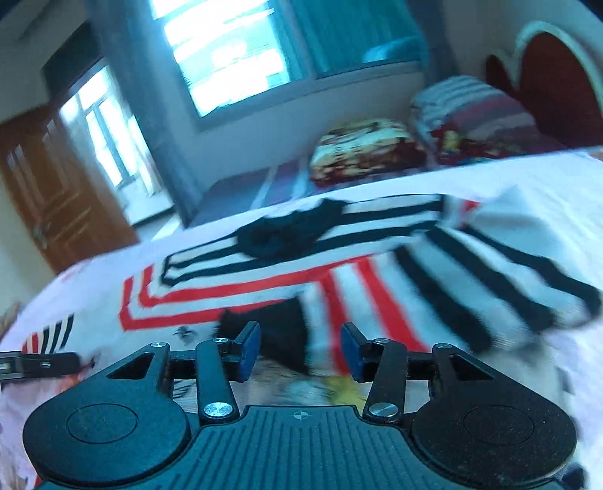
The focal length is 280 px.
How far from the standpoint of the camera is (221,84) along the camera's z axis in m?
1.576

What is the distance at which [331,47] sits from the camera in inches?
54.82

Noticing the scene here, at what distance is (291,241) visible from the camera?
0.985ft

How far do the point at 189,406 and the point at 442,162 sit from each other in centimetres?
116.7

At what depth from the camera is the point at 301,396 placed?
15.2cm

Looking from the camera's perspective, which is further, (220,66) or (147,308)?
(220,66)

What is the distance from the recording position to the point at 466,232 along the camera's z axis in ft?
0.686

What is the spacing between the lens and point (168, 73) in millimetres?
1392

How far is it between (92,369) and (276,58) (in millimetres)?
1899

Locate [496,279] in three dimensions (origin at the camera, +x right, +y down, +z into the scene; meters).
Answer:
(0.135, 0.014, 0.159)

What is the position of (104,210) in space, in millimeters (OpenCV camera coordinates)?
(-1690, -426, 1951)

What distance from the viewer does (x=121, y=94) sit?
4.292 feet

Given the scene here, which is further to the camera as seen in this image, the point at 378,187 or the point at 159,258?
the point at 159,258

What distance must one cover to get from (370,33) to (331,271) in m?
1.880

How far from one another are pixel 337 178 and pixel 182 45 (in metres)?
1.539

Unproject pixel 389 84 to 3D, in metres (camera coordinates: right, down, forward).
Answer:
(0.537, -1.062, 1.388)

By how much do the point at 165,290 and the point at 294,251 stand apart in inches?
6.44

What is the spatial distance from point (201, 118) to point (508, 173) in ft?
5.967

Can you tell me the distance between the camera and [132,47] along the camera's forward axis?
1.153 metres

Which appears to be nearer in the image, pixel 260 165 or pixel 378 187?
pixel 378 187

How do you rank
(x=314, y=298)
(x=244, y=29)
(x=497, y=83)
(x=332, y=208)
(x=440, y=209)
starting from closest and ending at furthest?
(x=314, y=298)
(x=440, y=209)
(x=332, y=208)
(x=497, y=83)
(x=244, y=29)

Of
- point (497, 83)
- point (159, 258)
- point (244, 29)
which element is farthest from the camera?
point (244, 29)

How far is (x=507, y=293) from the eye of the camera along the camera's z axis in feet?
0.484
